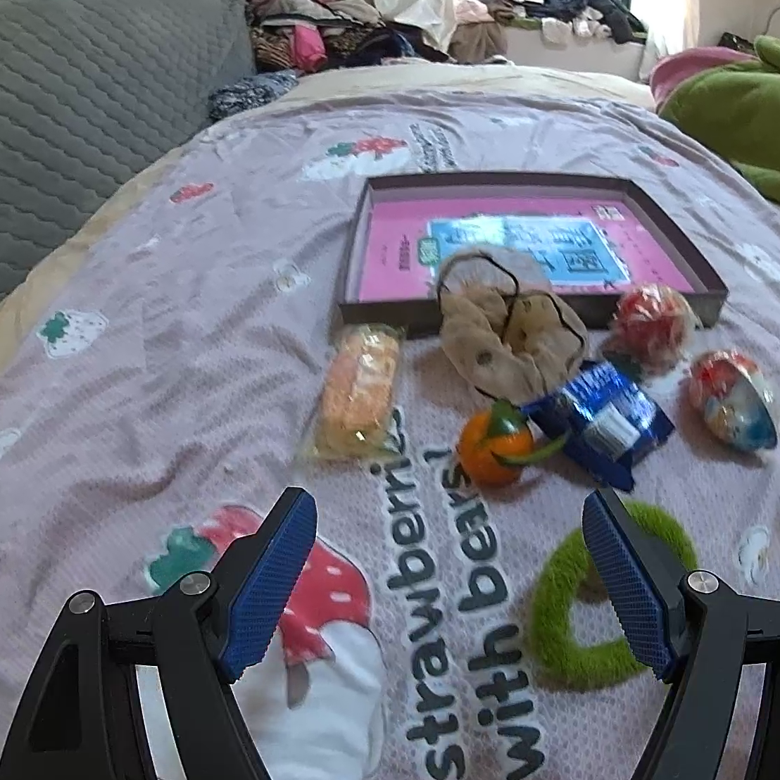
**Question:** From the camera, which is not to the left of the other, the yellow snack pack or the beige drawstring pouch?
**Answer:** The beige drawstring pouch.

**Question:** If the frame were rotated by one half-turn, where would the yellow snack pack sit relative to the tangerine at pixel (496, 450), right or left?
**Answer:** Right.

